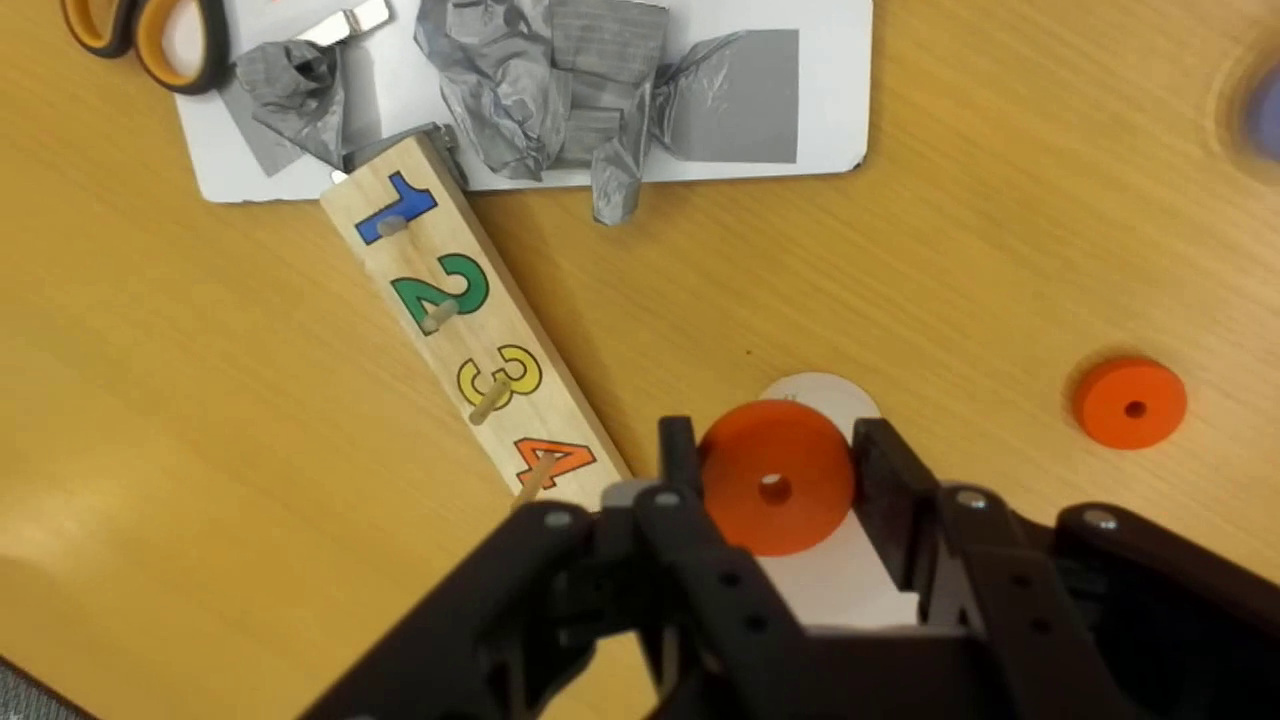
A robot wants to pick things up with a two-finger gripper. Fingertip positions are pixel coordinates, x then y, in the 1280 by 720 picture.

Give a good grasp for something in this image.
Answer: [[1061, 447], [1193, 348]]

